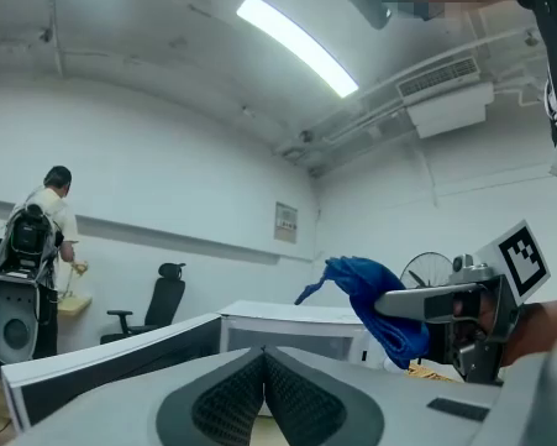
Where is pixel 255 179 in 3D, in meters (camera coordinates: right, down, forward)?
(-0.309, -0.589, 2.521)

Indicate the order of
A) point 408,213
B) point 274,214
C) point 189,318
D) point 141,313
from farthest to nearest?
1. point 274,214
2. point 408,213
3. point 189,318
4. point 141,313

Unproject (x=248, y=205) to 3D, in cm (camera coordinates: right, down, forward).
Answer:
(-37.4, -22.6, 237.8)

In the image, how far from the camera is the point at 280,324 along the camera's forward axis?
1.148ft

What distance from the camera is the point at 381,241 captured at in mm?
2274

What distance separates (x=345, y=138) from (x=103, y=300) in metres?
3.516

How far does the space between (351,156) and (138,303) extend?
343.2 centimetres

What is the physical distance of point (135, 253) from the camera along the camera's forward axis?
1.482 m

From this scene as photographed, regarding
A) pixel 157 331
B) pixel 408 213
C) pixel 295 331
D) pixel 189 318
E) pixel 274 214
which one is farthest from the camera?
pixel 274 214

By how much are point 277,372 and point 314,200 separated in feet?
10.763

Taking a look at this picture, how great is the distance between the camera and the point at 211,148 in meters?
2.172

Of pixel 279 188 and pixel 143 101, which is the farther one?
pixel 279 188

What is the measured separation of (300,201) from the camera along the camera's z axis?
3.040 metres

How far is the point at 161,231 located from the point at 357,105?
2684 mm

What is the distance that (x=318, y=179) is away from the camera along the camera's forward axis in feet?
11.169

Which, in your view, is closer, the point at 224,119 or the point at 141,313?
the point at 141,313

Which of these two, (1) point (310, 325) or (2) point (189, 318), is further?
(2) point (189, 318)

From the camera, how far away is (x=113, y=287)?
1277mm

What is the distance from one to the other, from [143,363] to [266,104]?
260.0 cm

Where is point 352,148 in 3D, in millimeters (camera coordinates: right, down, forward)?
(1151, -1165, 2829)

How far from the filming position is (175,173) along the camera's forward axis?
72.15 inches

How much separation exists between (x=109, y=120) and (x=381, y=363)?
2664mm

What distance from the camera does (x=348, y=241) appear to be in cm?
262.9
